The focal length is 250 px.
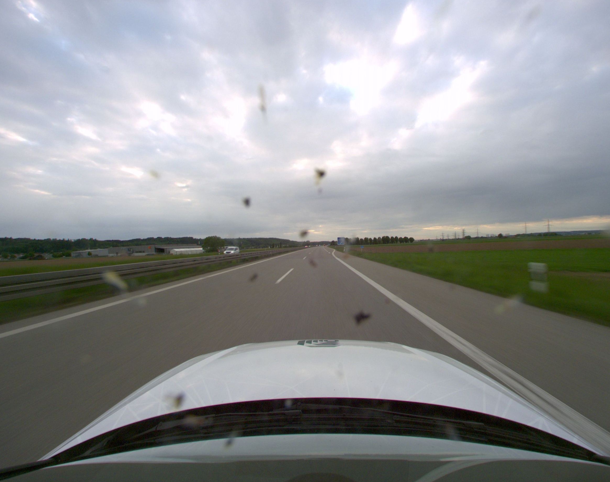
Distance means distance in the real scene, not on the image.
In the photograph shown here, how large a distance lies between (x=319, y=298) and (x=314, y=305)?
2.59 feet

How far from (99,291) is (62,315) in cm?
347

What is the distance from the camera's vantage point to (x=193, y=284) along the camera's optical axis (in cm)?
1062

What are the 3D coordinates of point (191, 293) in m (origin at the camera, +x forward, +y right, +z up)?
(8.38, -3.68, -1.69)

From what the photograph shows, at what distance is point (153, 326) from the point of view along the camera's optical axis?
16.3 feet

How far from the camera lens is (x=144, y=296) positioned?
8.08 m

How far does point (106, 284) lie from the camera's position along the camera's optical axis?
9831mm

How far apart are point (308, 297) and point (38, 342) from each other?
544 centimetres

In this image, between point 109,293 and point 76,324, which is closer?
point 76,324

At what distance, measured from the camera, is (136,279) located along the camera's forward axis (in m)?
10.9

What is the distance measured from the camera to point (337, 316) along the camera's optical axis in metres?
5.38

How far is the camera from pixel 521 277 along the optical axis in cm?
746

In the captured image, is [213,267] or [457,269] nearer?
[457,269]

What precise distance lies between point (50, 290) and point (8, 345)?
3.30 metres

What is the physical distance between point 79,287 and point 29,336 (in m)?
3.56

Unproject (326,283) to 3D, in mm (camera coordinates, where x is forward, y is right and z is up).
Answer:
(9963, 879, -1643)

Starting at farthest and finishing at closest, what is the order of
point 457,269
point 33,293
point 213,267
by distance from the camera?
point 213,267
point 457,269
point 33,293

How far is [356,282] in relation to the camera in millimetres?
10023

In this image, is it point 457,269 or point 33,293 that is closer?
point 33,293

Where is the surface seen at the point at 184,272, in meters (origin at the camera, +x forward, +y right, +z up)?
(14.35, -6.64, -1.73)

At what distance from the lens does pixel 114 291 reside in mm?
9021

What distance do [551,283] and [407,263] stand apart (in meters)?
9.13

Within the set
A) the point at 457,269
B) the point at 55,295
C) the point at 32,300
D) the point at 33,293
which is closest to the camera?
the point at 33,293
